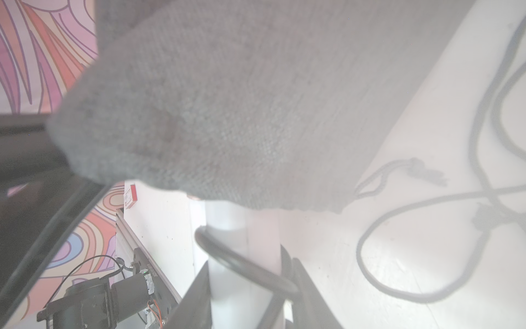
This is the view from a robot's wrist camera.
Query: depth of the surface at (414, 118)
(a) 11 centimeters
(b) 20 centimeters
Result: a
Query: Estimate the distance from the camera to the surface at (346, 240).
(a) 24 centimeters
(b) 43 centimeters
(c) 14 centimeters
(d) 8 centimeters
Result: c
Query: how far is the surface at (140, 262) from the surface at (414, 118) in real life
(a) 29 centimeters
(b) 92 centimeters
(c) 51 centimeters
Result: c
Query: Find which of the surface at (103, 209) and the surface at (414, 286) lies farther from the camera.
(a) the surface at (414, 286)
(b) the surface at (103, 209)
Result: b
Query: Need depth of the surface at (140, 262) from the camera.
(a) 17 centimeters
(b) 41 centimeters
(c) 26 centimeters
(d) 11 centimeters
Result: b
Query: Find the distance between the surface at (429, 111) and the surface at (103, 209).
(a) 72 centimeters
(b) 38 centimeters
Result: a
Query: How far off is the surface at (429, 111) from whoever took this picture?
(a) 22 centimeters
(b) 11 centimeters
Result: b
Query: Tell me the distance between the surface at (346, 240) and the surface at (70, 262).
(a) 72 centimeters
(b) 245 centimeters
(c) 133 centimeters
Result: a
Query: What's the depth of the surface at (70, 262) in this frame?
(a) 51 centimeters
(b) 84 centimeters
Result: a
